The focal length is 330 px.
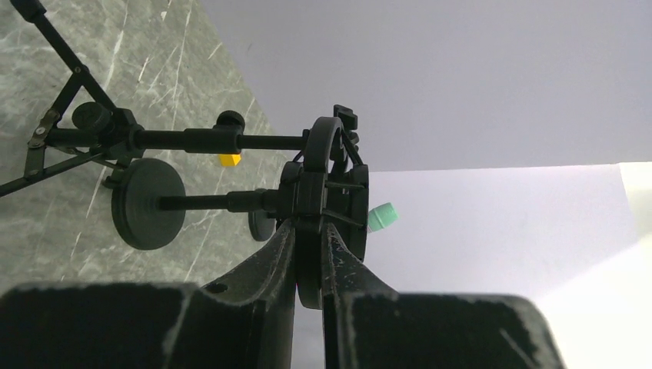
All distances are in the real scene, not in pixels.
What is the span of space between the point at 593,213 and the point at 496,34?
585 mm

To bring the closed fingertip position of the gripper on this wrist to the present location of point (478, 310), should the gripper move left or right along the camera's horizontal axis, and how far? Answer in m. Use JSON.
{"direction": "right", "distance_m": 0.021}

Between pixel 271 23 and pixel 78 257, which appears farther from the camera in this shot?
pixel 271 23

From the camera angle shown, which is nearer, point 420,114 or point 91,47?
point 91,47

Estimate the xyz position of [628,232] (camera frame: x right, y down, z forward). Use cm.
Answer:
(74.1, 11.2, 80.2)

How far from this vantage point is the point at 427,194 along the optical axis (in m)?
0.937

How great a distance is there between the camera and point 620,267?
2.541 ft

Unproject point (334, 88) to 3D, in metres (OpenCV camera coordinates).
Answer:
(0.020, -0.204, 0.686)

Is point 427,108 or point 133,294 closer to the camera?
point 133,294

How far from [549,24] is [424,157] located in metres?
0.435

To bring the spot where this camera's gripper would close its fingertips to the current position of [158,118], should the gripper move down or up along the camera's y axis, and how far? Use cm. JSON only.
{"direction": "up", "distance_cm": 10.4}

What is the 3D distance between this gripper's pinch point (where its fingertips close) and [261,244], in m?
0.608

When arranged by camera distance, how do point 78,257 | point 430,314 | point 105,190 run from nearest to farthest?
point 430,314 → point 78,257 → point 105,190

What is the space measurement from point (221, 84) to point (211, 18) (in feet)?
0.344

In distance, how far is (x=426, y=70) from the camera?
24.93 inches

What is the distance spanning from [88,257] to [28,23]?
21.0 cm

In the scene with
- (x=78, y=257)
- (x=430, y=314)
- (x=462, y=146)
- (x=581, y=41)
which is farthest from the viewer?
(x=462, y=146)

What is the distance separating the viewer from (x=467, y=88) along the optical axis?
66.4 cm

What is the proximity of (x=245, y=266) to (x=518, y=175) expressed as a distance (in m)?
0.992

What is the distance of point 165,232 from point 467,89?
1.989ft

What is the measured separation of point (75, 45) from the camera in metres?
0.311

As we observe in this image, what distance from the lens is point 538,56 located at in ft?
1.912

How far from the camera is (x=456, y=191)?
927 mm

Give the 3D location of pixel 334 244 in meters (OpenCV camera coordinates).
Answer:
(0.003, 0.019, 0.111)

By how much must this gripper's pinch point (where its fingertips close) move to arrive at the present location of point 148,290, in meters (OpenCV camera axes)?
(-0.012, -0.007, -0.115)

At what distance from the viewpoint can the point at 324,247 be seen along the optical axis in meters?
0.108

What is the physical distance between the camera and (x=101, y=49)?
0.338 metres
